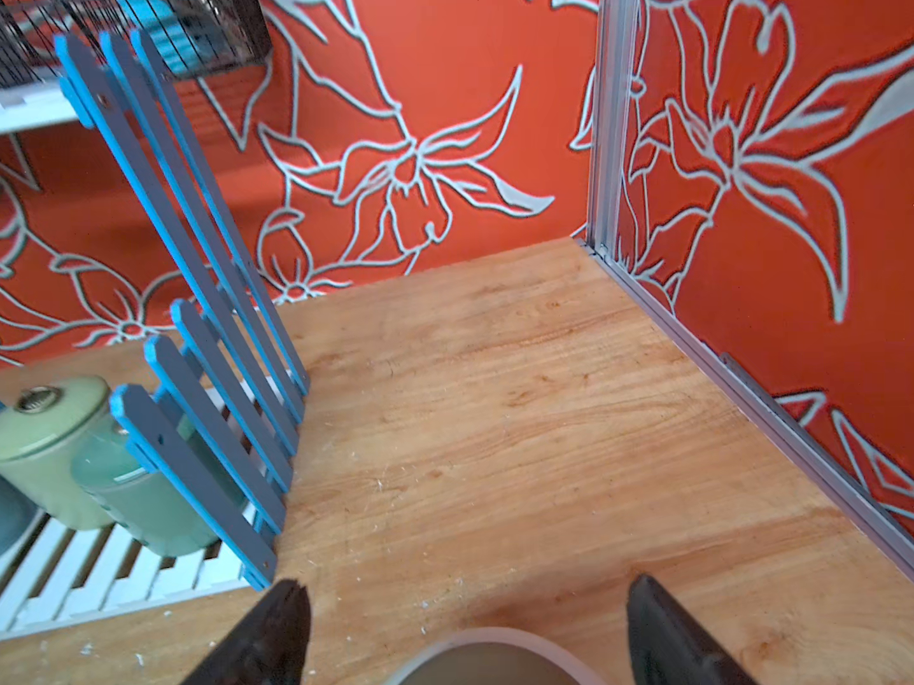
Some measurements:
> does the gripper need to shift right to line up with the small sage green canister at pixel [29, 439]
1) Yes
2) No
2
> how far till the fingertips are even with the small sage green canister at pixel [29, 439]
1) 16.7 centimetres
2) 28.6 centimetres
1
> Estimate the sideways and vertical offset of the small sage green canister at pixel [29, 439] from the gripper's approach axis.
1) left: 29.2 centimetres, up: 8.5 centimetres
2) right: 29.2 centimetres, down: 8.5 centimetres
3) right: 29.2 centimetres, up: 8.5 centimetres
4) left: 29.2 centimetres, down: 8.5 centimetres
4
